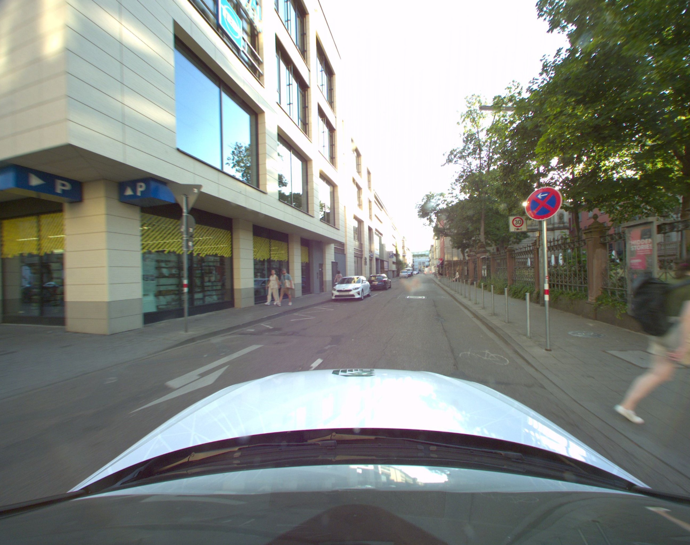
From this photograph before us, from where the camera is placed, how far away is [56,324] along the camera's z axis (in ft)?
24.6

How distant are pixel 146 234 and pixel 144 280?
140 cm

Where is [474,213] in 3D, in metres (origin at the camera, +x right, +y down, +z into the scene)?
(12.60, -5.72, 26.13)

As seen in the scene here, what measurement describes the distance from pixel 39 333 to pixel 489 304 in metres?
14.4

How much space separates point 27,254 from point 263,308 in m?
7.31

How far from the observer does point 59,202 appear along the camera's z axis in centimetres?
741

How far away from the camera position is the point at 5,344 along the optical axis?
225 inches

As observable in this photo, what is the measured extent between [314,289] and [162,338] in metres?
12.7

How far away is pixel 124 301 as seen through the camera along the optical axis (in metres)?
6.72

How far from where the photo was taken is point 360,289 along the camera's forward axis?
1477cm

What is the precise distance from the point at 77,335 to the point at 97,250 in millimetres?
2109

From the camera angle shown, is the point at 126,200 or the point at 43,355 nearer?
the point at 43,355

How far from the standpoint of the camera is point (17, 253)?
26.9 feet

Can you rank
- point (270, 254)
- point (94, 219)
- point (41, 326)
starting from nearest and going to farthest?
point (94, 219) → point (41, 326) → point (270, 254)

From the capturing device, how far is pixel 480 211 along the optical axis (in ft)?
82.5

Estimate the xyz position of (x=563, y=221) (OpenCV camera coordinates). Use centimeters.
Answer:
(3663, -831, 4417)

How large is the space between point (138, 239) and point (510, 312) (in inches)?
446

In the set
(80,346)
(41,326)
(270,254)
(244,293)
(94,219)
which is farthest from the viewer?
(270,254)

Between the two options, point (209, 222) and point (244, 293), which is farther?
point (244, 293)

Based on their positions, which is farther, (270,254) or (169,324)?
(270,254)

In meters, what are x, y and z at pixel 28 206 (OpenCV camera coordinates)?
(-9.54, -1.88, 7.67)

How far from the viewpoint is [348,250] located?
26539mm

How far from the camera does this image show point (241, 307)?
36.3 feet
